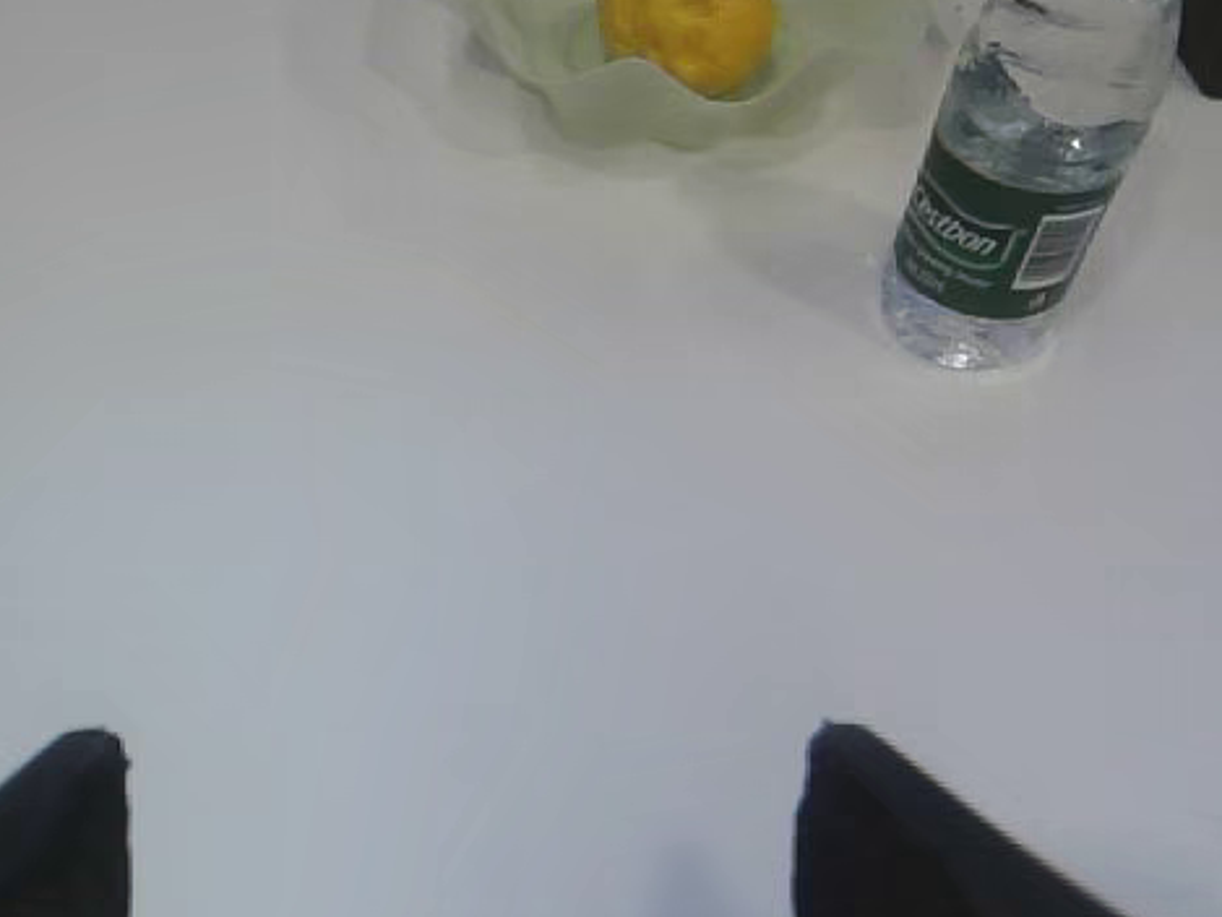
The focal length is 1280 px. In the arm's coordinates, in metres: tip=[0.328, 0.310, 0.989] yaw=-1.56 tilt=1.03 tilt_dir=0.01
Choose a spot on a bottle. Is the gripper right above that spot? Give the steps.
Bottle: at (1066, 61)
Going straight down, the gripper lands: below the picture
Error right in the picture: about 0.170 m
Error up in the picture: about 0.263 m
Picture right, in the arm's axes = (cos(yaw), sin(yaw)) = (cos(-1.56), sin(-1.56)) = (0.011, -1.000)
Picture up, in the arm's axes = (-sin(yaw), cos(yaw)) = (1.000, 0.011)
Move = error right * picture right + error up * picture up = 0.170 * (0.011, -1.000) + 0.263 * (1.000, 0.011) = (0.265, -0.167) m
Goal = tip + move = (0.328, 0.310) + (0.265, -0.167) = (0.593, 0.143) m
Length of the move = sqrt(0.265^2 + (-0.167)^2) = 0.313 m
Lined up (within 0.02 m)? 0.313 >= 0.02, so no
